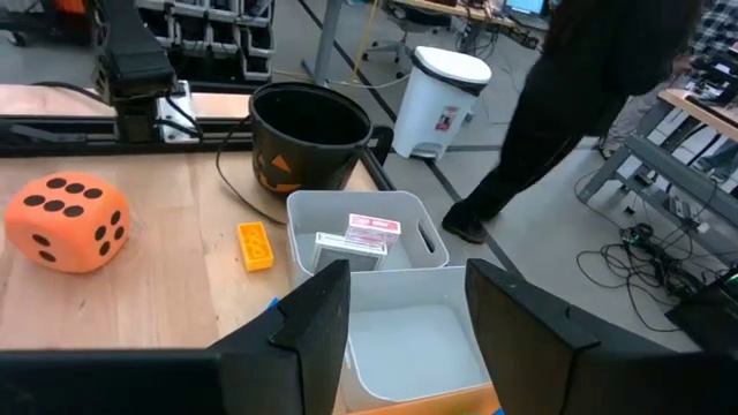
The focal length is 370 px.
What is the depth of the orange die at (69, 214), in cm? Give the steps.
Actual size ≈ 10.5 cm
Edge pixels: (52, 268), (83, 173)
Size in pixels = √((83 − 52)² + (268 − 173)²) = 100 px
Distance from the camera = focal length × actual size ÷ size in pixels = 370 × 10.5 ÷ 100 = 38.9 cm
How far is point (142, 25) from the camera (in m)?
0.47
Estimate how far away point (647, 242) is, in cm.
233.5
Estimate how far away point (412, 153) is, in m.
2.34
